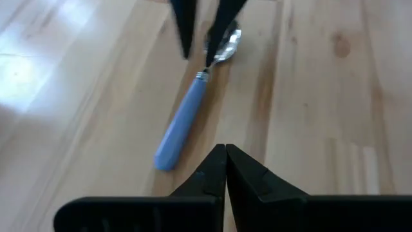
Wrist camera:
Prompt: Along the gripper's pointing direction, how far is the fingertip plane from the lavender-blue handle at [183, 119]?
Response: 7.1 centimeters ahead.

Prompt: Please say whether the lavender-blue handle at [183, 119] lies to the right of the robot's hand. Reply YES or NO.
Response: NO

